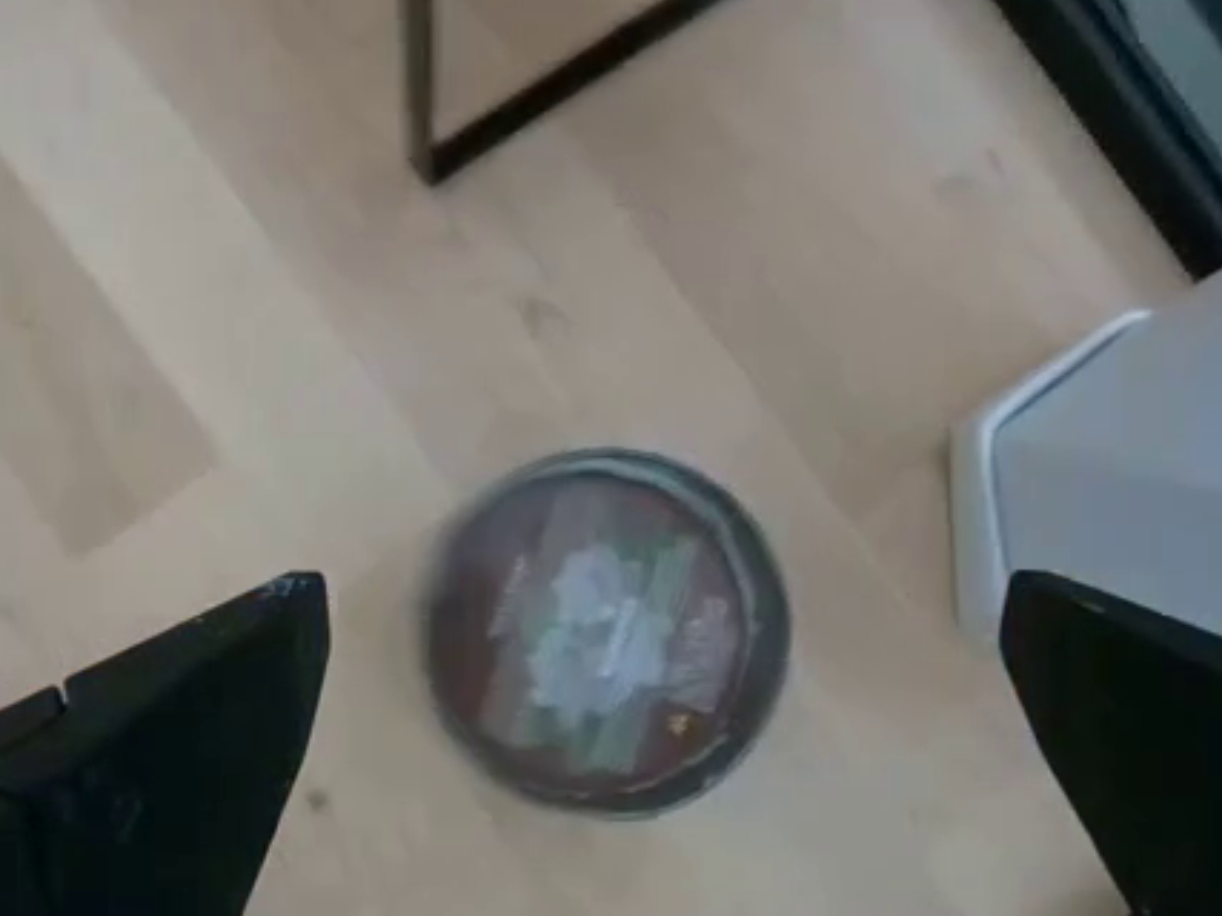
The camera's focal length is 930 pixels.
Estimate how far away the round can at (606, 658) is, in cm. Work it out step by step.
True size ~ 7.6 cm
Edges: (606, 447), (606, 814)
Size in pixels = 814 - 447 = 367 px
Distance from the camera = focal length * true size / size in pixels = 930 * 7.6 / 367 = 19.3 cm
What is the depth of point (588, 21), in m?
0.30
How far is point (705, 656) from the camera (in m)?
0.20
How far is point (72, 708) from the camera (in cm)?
7.1
